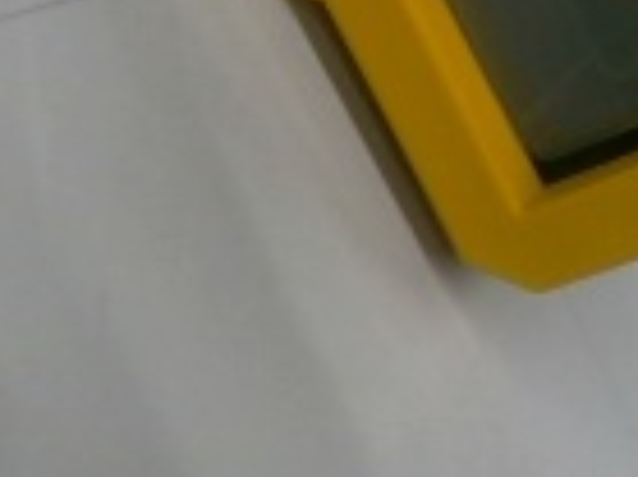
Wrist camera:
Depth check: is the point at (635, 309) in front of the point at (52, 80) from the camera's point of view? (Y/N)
N
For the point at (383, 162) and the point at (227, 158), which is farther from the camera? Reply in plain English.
The farther one is the point at (383, 162).
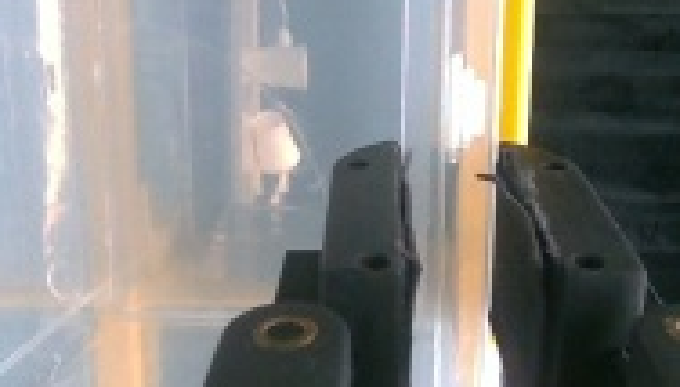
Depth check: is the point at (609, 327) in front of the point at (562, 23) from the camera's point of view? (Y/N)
Y
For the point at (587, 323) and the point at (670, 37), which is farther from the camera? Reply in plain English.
The farther one is the point at (670, 37).
